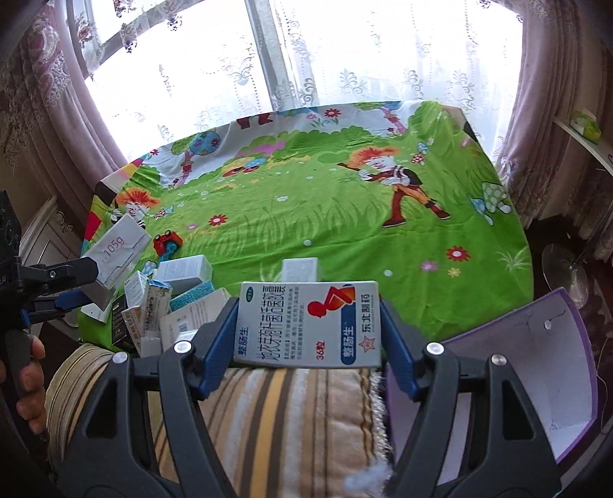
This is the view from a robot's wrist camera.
proximity winner the spot at x=371, y=201 vs the spot at x=151, y=85: The spot at x=371, y=201
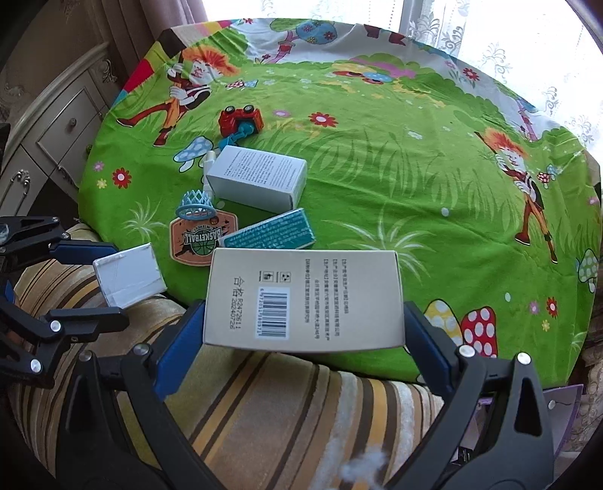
proximity winner the spot at x=166, y=239 vs the spot at x=444, y=356: The spot at x=444, y=356
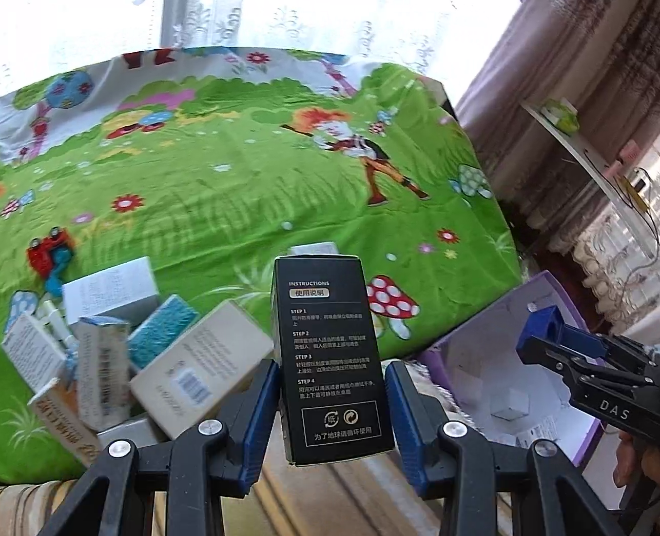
proximity winner the spot at x=218, y=449 vs the spot at x=225, y=36: The spot at x=218, y=449
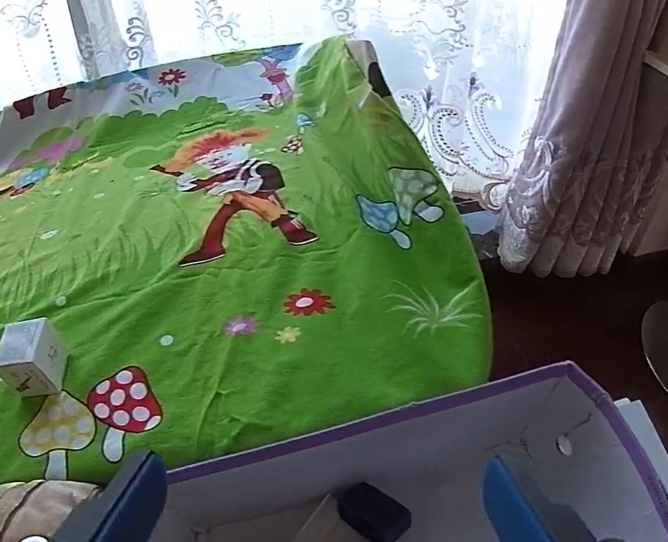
proximity winner the spot at x=547, y=266 vs the spot at x=135, y=424: The spot at x=135, y=424
